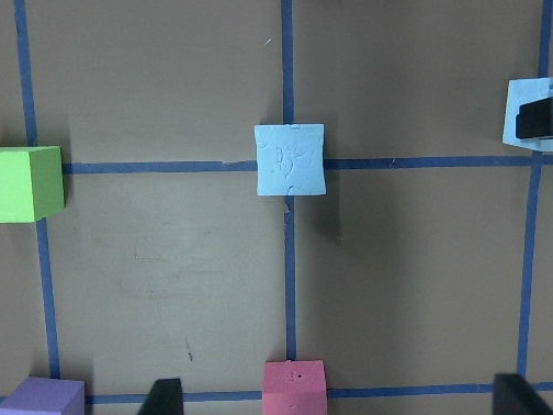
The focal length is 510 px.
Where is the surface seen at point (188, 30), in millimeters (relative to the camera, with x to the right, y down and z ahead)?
(-79, -160, 465)

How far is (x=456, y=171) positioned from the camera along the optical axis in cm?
49.1

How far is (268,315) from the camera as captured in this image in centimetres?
53.2

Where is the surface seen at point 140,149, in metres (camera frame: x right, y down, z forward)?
(-0.128, -0.055, 0.493)

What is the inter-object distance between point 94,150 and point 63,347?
0.692 feet

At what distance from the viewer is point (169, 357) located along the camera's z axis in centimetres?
54.4

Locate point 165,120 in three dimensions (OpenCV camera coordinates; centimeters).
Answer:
(-10.4, -8.2, 48.5)

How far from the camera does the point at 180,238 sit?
513 mm

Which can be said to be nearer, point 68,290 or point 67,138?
point 67,138

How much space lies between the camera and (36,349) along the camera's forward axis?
1.793 ft

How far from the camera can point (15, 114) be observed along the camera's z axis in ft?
1.597

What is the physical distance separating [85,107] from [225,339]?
10.55 inches

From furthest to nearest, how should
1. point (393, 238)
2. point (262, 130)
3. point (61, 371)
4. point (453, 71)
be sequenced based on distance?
point (61, 371), point (393, 238), point (453, 71), point (262, 130)

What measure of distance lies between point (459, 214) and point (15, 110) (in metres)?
0.434

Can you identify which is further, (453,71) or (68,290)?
(68,290)

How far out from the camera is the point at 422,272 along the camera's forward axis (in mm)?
518

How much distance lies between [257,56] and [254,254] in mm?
190

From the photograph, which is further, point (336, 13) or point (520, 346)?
point (520, 346)

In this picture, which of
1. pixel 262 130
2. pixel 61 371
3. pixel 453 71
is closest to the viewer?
pixel 262 130

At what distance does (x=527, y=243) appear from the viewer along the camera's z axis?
1.667ft

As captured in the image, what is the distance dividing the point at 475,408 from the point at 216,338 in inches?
11.56

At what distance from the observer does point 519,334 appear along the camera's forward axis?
0.534 m

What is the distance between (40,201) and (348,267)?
292 millimetres
